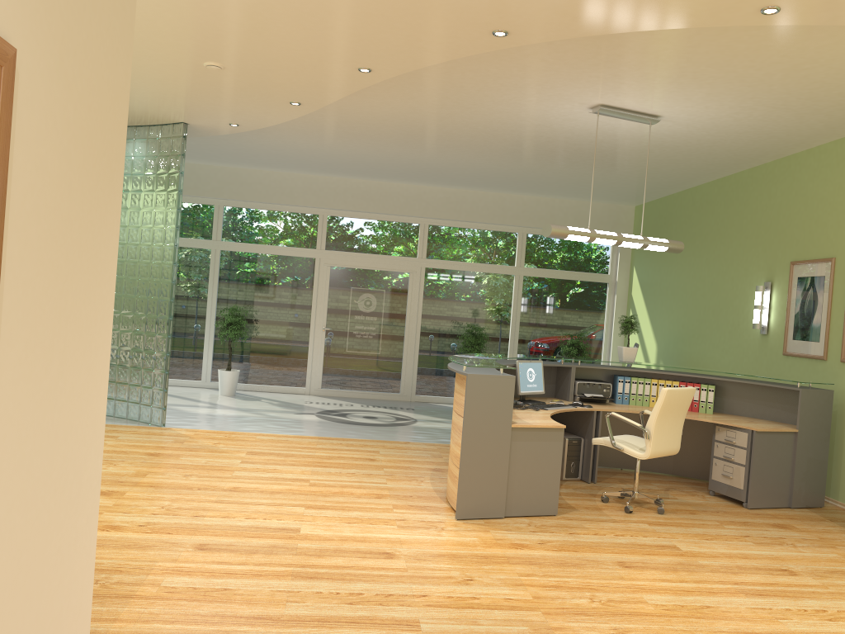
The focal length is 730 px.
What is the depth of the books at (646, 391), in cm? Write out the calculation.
Endpoints: (648, 378), (646, 407)
Physical size ≈ 30.0 cm
Apparent size = √((648 - 646)² + (407 - 378)²) = 29 px
Distance = focal length × physical size / apparent size = 730 × 30.0 / 29 = 755.2 cm
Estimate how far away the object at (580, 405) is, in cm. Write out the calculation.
Endpoints: (568, 405), (591, 405)
Physical size ≈ 22.1 cm
Apparent size = 591 - 568 = 23 px
Distance = focal length × physical size / apparent size = 730 × 22.1 / 23 = 701.4 cm
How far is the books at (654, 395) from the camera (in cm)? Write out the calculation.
Endpoints: (653, 378), (651, 408)
Physical size ≈ 30.3 cm
Apparent size = √((653 - 651)² + (408 - 378)²) = 30 px
Distance = focal length × physical size / apparent size = 730 × 30.3 / 30 = 737.3 cm
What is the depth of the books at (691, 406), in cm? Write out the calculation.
Endpoints: (690, 382), (692, 411)
Physical size ≈ 30.0 cm
Apparent size = √((692 - 690)² + (411 - 382)²) = 29 px
Distance = focal length × physical size / apparent size = 730 × 30.0 / 29 = 755.2 cm
